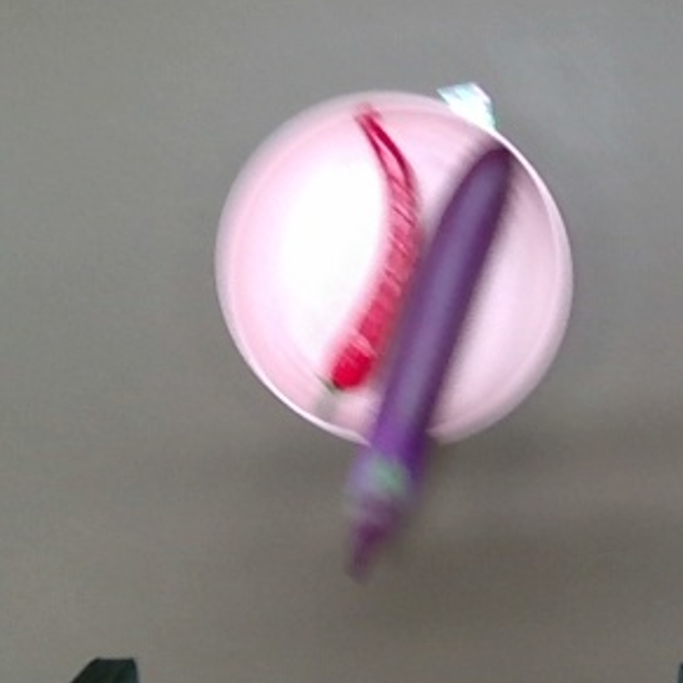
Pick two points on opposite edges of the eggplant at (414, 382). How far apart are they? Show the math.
Actual size ≈ 26.4 cm
Endpoints: (356, 576), (484, 151)
Size in pixels = √((484 − 356)² + (576 − 151)²) = 444 px
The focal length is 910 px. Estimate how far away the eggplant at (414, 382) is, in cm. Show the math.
Depth = focal length × actual size / size in pixels = 910 × 26.4 / 444 = 54.1 cm
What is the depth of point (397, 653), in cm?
56.1
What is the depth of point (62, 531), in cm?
55.9
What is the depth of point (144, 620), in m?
0.562
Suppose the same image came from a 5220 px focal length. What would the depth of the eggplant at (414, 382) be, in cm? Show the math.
Depth = focal length × actual size / size in pixels = 5220 × 26.4 / 444 = 310.4 cm
